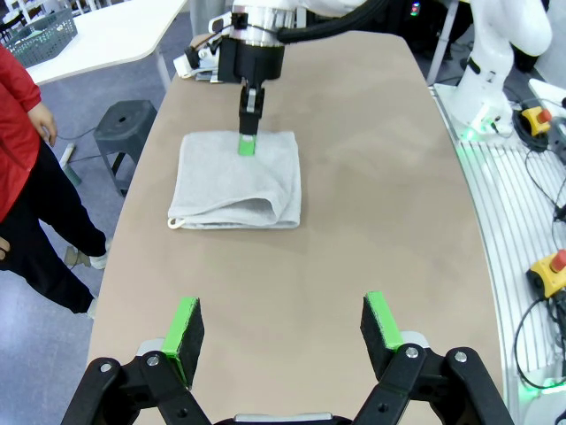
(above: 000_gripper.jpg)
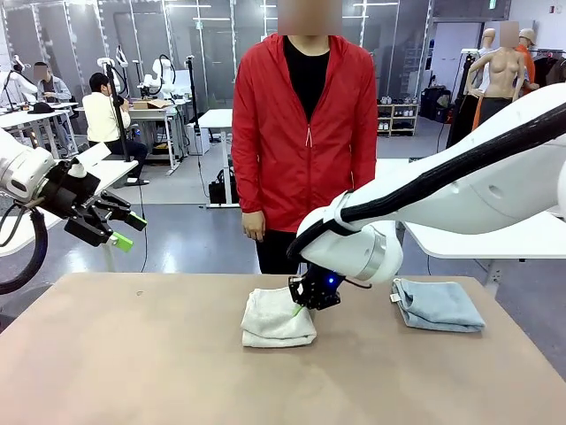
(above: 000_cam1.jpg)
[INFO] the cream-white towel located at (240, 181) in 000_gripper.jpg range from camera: 48.6 cm
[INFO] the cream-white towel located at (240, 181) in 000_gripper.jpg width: 19.9 cm
